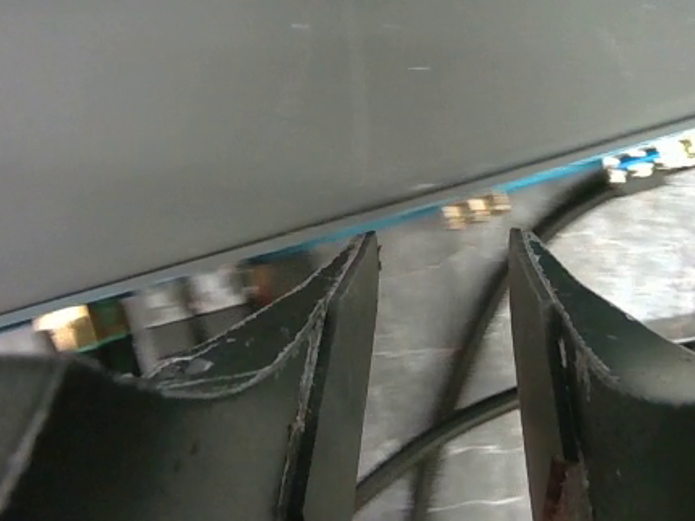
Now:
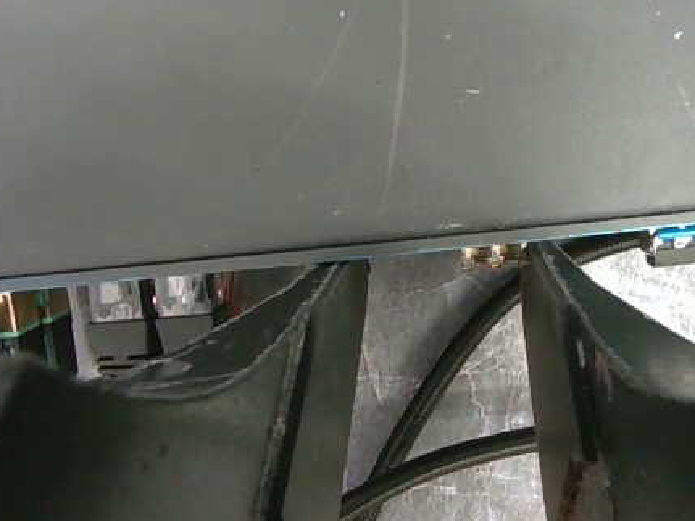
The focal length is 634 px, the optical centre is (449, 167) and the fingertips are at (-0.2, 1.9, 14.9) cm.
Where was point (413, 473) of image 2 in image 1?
[461, 421]
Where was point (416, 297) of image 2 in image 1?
[429, 273]
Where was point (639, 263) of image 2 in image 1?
[627, 208]
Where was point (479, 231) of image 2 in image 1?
[450, 186]
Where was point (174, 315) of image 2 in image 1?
[209, 311]
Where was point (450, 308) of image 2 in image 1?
[461, 278]
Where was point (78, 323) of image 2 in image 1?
[139, 330]
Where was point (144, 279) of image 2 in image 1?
[177, 279]
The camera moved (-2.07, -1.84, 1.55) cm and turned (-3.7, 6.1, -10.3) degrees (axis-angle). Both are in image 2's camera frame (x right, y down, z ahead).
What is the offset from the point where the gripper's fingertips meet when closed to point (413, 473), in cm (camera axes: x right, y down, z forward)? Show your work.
Match in image 1: (461, 421)
Lens distortion: small
Corrected for the turn = (461, 421) rotated by (3.7, -6.1, 10.3) degrees = (353, 369)
Shift in y = 369 − 473 = -104 px
Pixels from centre = 369 − 167 = 202 px
Depth = (focal length × move down − pixels from centre × move ahead) / shift = (634 × (-1.84) − 202 × 1.55) / (-104) = (-1166.56 − 313.1) / (-104) = -1479.66 / (-104) = 14.2 cm
Right of the camera = (x − centre x) × depth / focal length = (413 − 449) × 14.2 / 634 = -0.8 cm
Down from the camera = (y − centre y) × depth / focal length = (473 − 167) × 14.2 / 634 = 6.9 cm
Offset = (right, down, depth) − fingertips = (-0.8, 6.9, 14.2) − (-0.2, 1.9, 14.9) = (-0.6, 5.0, -0.7) cm
Between the fingers? no
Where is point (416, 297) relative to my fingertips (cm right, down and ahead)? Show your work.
Match in image 1: (429, 273)
Lens distortion: small
Corrected for the turn = (429, 273) rotated by (3.7, -6.1, 10.3) degrees = (347, 221)
Shift in y = 221 − 297 = -76 px
Pixels from centre = 221 − 167 = 54 px
Depth = (focal length × move down − pixels from centre × move ahead) / shift = (634 × (-1.84) − 54 × 1.55) / (-76) = (-1166.56 − 83.7) / (-76) = -1250.26 / (-76) = 16.5 cm
Right of the camera = (x − centre x) × depth / focal length = (416 − 449) × 16.5 / 634 = -0.9 cm
Down from the camera = (y − centre y) × depth / focal length = (297 − 167) × 16.5 / 634 = 3.4 cm
Offset = (right, down, depth) − fingertips = (-0.9, 3.4, 16.5) − (-0.2, 1.9, 14.9) = (-0.7, 1.5, 1.6) cm
Between the fingers? no
